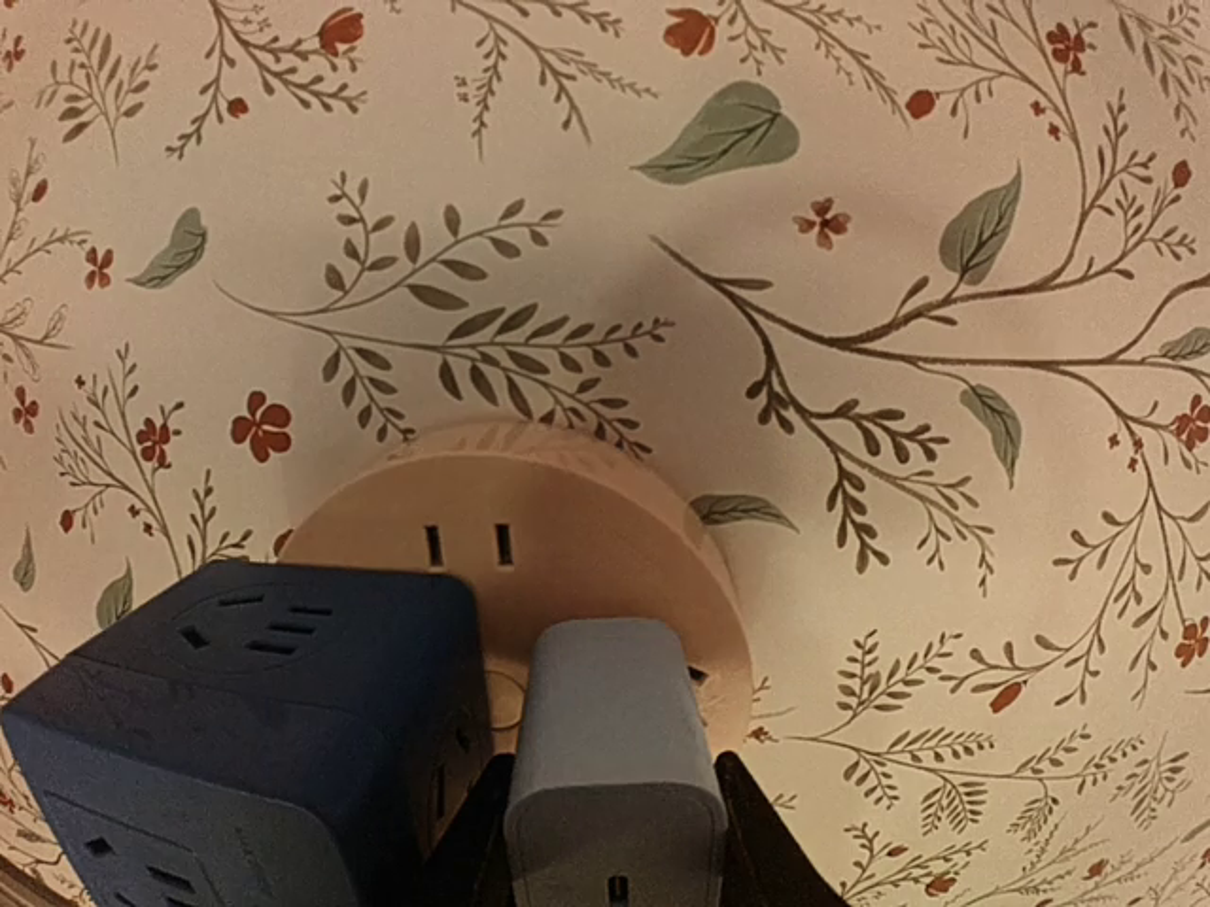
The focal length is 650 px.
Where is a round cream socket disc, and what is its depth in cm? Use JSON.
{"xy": [560, 530], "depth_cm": 10.8}
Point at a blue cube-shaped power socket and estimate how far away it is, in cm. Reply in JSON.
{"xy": [271, 737], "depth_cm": 6.1}
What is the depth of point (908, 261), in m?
0.12
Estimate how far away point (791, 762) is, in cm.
15.1
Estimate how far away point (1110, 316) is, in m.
0.12
